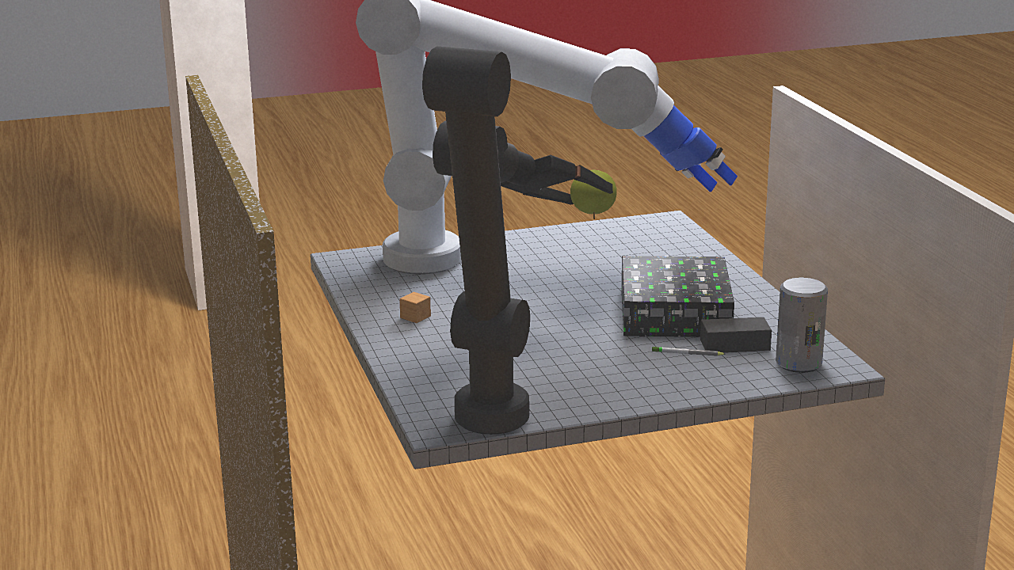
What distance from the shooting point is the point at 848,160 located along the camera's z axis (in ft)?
8.471

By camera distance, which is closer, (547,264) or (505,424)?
(505,424)

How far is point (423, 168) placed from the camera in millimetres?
2501

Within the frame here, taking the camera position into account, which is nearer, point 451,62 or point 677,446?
point 451,62

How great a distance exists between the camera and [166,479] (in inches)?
142.12

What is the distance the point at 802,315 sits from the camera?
7.121 ft

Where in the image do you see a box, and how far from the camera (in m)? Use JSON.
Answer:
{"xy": [736, 335], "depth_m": 2.263}

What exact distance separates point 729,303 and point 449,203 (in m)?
3.111

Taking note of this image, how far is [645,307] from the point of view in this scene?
7.579 feet

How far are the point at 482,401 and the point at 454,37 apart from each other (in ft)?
2.160

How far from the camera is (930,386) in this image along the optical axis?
7.934 ft

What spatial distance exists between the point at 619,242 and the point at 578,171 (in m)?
0.439

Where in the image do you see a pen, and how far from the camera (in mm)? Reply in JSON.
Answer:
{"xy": [687, 351], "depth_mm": 2266}

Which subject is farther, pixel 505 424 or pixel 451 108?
pixel 505 424

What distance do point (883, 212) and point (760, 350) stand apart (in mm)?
380

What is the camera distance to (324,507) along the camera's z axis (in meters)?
3.484

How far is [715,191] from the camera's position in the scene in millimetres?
5447

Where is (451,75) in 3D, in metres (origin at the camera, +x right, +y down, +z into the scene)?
(-0.065, -0.244, 1.817)

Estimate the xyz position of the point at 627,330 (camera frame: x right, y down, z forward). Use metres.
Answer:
(0.179, 0.068, 2.326)
